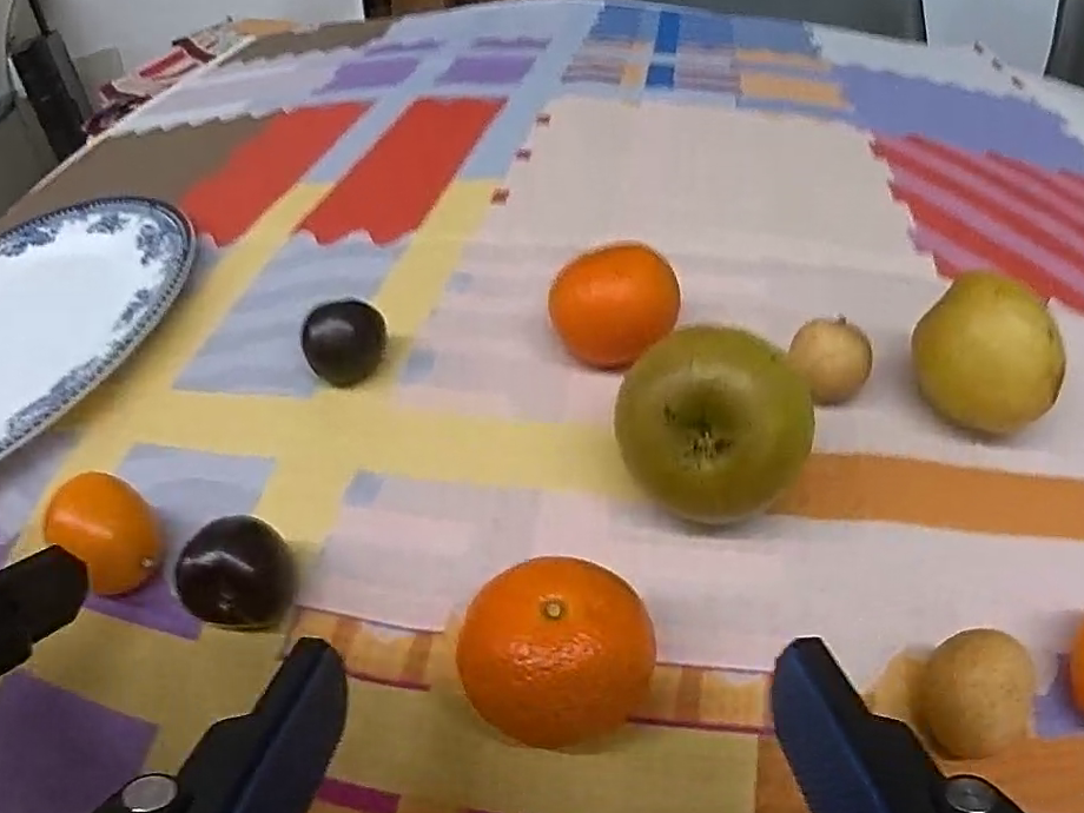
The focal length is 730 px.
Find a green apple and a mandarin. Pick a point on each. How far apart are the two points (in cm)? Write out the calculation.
Green apple: pixel (714, 423), depth ≈ 16.2 cm
Mandarin: pixel (555, 653), depth ≈ 13.0 cm
Difference across the image ≈ 5.6 cm
Depth difference = 16.2 - 13.0 = 3.2 cm
Straight-line distance = sqrt(difference across the image^2 + depth difference^2) = sqrt(5.6^2 + 3.2^2) = 6.4 cm
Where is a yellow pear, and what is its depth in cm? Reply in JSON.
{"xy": [991, 352], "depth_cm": 17.9}
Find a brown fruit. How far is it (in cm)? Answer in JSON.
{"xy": [979, 691], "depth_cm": 12.9}
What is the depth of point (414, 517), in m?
0.19
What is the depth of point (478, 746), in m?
0.15
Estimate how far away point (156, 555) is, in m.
0.17
